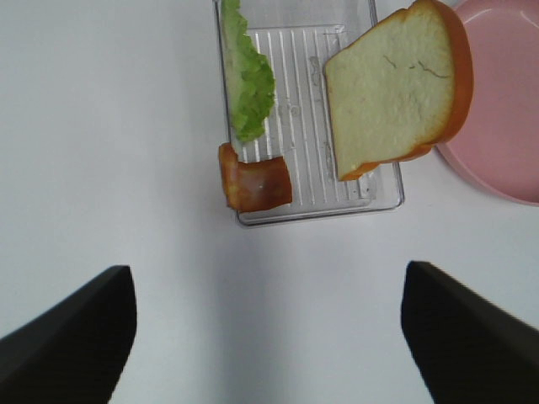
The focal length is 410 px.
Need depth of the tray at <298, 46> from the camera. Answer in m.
0.384
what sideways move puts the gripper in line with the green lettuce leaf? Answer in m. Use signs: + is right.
-0.010
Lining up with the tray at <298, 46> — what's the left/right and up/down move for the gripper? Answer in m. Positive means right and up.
(+0.033, +0.054)
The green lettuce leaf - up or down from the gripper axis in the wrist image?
up
